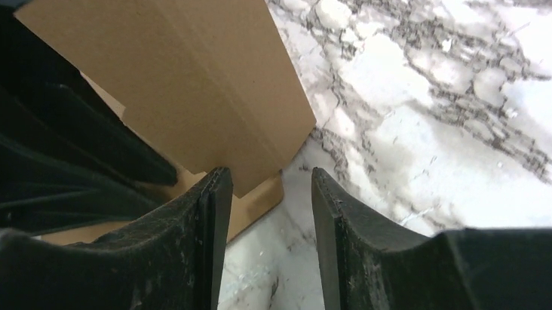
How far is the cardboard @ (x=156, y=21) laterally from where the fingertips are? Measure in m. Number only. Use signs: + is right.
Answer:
-0.032
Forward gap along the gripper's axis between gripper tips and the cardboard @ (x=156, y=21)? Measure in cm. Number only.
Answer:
0.5
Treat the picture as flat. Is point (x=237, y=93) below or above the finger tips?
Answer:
above
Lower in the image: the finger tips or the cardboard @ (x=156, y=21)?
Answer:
the finger tips
